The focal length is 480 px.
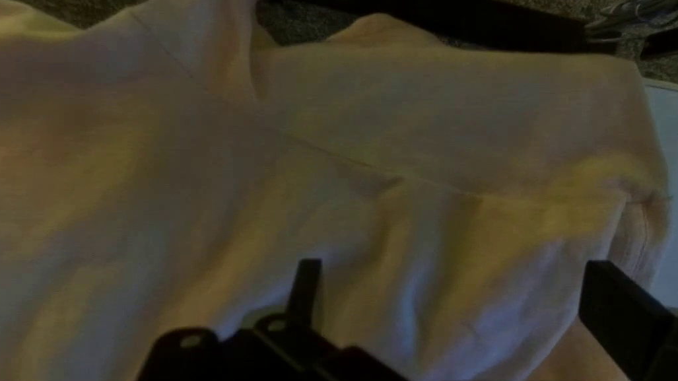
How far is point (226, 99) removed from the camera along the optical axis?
184 millimetres

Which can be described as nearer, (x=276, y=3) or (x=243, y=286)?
(x=243, y=286)

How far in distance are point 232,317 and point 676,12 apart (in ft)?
1.898

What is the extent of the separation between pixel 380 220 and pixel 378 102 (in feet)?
0.147

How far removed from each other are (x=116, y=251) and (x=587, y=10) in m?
0.875

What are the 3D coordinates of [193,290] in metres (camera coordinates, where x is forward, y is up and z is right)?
(0.195, -0.040, -0.058)

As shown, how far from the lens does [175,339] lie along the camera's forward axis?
106 mm

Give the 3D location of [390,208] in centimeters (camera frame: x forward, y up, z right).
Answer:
(18.6, -0.7, 2.0)

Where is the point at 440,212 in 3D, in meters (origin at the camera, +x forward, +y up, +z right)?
(0.185, -0.008, 0.039)

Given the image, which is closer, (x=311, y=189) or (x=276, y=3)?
(x=311, y=189)

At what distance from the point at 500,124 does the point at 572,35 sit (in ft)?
2.377

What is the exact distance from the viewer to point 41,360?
0.661ft

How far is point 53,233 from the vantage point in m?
0.193

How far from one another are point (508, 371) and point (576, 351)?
0.031 meters

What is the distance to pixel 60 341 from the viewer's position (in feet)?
0.656

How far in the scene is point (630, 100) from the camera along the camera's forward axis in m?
0.176

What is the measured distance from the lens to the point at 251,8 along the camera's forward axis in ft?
0.605

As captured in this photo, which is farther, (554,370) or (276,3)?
(276,3)

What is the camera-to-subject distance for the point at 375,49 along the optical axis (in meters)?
0.185

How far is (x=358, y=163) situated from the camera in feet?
0.609

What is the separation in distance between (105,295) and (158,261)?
25mm
